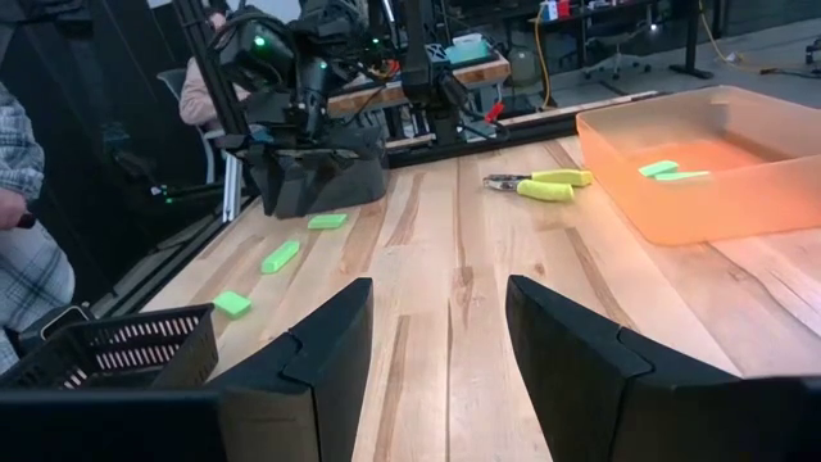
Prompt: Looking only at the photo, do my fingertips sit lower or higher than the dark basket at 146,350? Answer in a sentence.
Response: The fingertips are higher in the photo.

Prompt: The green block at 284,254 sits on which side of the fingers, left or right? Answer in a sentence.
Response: Aligning the TCP with the green block at 284,254 requires a shift to the left.

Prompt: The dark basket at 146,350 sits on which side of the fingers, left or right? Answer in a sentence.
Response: Aligning the TCP with the dark basket at 146,350 requires a shift to the left.

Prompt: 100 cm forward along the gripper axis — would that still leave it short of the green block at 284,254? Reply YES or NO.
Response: NO

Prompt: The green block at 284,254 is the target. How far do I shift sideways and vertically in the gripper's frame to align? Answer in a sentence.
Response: In gripper coordinates, pointing the fingers straight at the green block at 284,254 calls for a shift of 16.8 cm left and 15.4 cm down.

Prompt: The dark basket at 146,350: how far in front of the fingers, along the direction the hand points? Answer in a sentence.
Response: Looking down the gripper's axis, the fingertips are behind the dark basket at 146,350 by 21.2 cm.

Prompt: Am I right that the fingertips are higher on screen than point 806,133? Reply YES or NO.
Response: NO.

